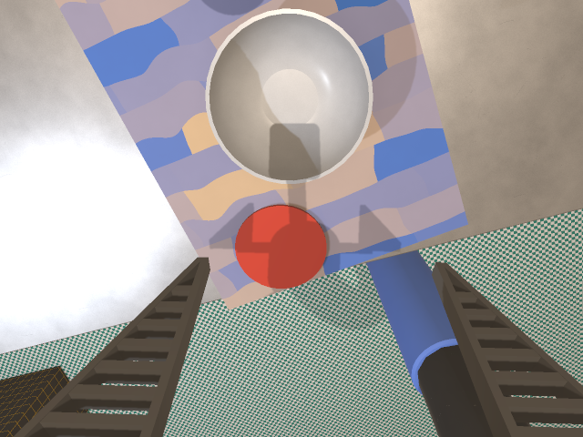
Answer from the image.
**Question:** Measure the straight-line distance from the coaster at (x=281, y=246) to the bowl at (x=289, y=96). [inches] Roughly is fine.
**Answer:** approximately 6 inches

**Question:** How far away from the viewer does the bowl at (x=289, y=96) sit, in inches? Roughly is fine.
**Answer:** approximately 13 inches

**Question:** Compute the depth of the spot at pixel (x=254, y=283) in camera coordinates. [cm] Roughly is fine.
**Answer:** approximately 40 centimeters

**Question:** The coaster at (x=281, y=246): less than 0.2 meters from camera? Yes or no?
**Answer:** no

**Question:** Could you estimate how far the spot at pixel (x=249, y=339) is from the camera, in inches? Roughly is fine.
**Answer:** approximately 47 inches

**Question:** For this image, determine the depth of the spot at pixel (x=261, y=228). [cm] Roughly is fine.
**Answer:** approximately 37 centimeters

